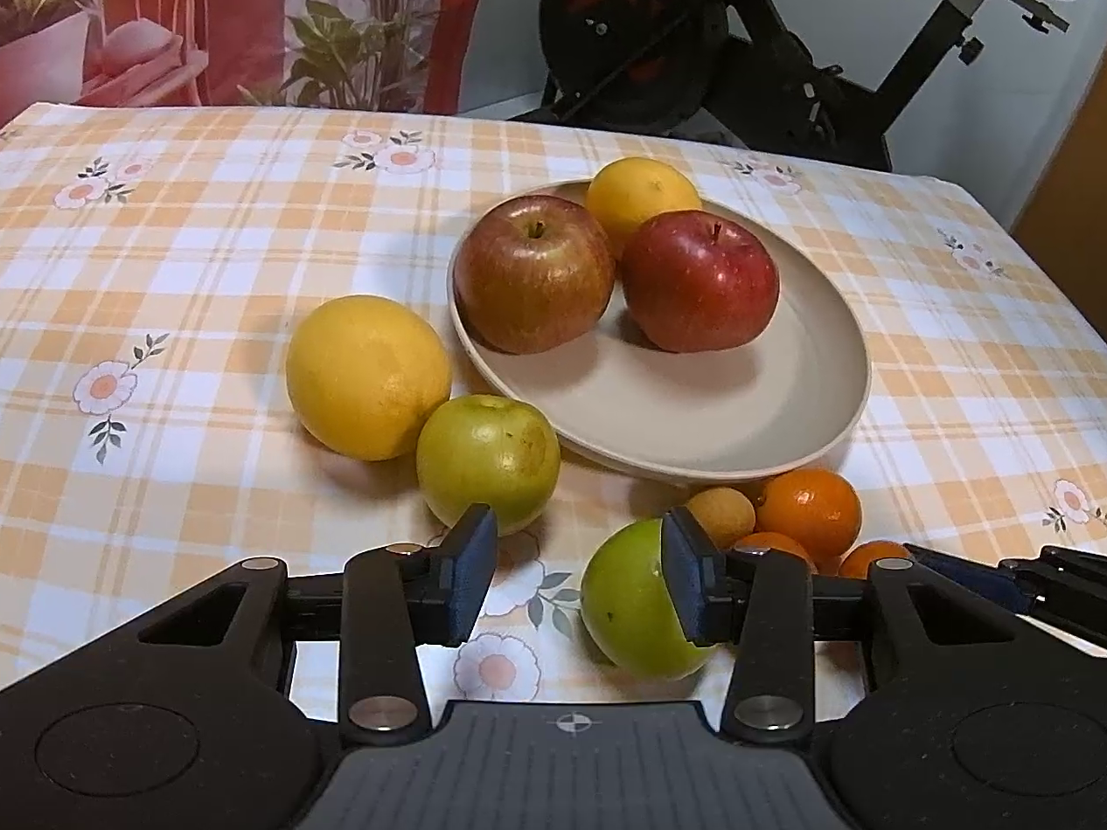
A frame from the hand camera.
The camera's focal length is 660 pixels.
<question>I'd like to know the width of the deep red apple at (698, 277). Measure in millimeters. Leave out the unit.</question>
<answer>67</answer>
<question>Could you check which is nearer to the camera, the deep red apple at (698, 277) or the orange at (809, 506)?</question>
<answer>orange</answer>
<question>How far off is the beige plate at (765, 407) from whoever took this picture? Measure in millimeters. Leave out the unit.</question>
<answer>285</answer>
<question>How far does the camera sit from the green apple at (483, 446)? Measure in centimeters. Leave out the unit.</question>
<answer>19.6</answer>
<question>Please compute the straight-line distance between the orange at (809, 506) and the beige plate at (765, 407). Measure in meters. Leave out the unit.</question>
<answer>0.074</answer>
